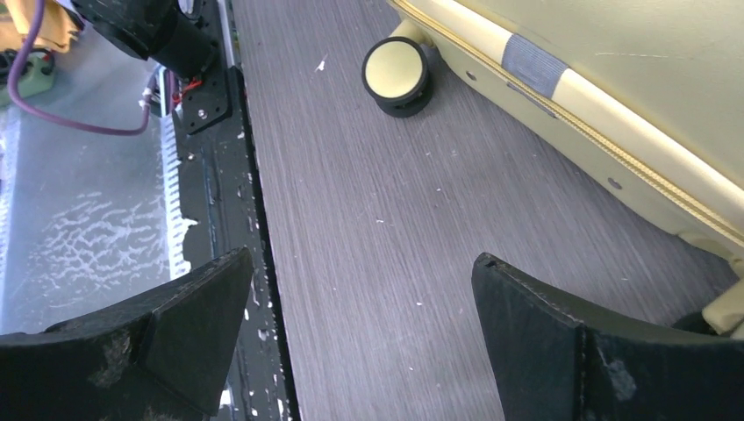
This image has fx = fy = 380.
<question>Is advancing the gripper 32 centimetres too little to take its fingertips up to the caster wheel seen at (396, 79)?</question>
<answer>No.</answer>
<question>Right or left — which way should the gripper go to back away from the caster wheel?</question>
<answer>left</answer>
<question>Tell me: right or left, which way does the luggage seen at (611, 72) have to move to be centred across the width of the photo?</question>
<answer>left</answer>
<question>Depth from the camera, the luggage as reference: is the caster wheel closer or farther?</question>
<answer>farther</answer>
